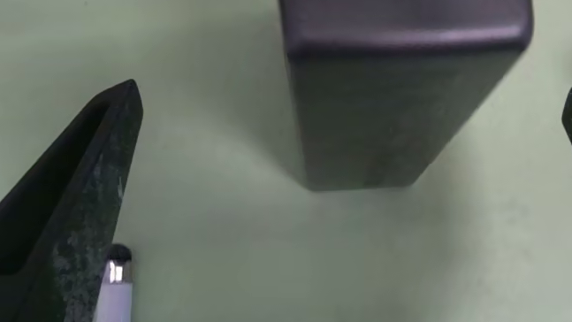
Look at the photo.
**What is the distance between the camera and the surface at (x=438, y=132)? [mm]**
I'd say 107 millimeters.

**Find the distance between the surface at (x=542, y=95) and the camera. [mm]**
Somewhere near 174 millimeters.

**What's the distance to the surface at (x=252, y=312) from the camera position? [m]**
I'd estimate 0.164 meters.

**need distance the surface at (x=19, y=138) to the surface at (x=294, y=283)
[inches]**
3.8 inches

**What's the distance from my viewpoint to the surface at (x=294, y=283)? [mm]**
The surface at (x=294, y=283) sits about 165 millimeters away.

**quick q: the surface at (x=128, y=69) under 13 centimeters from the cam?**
No

